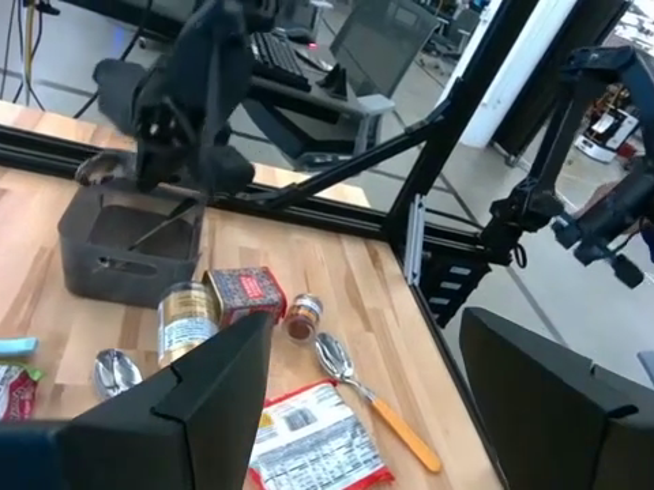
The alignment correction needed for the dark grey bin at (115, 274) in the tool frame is 0.227m to the left and 0.121m down.
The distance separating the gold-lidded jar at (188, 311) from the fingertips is 0.355m.
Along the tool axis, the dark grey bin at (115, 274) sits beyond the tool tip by 0.314m.
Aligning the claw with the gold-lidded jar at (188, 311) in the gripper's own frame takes 0.146m to the left and 0.149m down.
